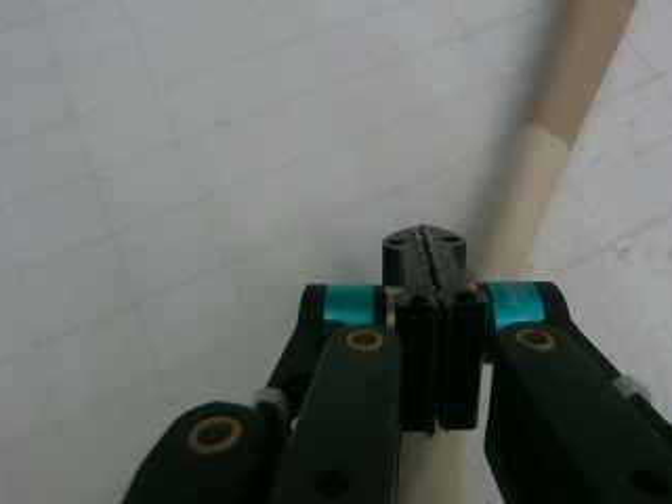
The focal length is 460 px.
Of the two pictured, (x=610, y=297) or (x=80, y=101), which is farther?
(x=80, y=101)

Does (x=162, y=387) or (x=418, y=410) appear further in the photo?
(x=162, y=387)

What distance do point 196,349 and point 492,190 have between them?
0.088 meters

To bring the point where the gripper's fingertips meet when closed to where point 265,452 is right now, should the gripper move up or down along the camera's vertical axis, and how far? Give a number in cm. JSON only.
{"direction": "down", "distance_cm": 1.8}

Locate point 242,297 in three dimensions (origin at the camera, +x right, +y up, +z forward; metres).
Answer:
(-0.023, -0.011, 0.117)

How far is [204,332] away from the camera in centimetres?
11.4

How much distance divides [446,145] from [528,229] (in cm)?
3.3

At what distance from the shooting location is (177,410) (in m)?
0.108

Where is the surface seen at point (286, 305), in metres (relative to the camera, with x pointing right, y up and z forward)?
(-0.012, -0.013, 0.116)

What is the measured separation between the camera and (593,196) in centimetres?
12.3

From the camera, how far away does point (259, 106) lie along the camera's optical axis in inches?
5.31

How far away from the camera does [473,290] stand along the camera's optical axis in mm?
72

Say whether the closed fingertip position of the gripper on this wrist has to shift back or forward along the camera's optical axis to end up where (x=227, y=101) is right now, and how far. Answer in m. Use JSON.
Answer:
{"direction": "forward", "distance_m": 0.024}

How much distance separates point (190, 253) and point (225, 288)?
0.014 meters

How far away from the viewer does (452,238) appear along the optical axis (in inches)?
3.52

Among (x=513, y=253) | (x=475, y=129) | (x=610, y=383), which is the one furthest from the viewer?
(x=475, y=129)

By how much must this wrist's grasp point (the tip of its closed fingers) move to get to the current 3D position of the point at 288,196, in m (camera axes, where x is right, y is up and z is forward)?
(-0.031, 0.021, 0.014)

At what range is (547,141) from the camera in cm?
12.6

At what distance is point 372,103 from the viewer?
13.4cm

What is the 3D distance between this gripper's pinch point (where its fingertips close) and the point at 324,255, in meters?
0.023

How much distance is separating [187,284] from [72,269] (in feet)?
0.098

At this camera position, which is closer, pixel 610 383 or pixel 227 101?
pixel 610 383

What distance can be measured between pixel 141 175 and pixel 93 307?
37 mm

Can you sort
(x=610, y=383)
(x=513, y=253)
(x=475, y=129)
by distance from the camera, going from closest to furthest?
(x=610, y=383)
(x=513, y=253)
(x=475, y=129)

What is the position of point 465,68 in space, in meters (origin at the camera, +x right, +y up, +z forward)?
(0.040, 0.057, 0.137)

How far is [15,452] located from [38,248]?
4.8cm

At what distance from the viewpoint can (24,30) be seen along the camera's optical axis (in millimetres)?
145
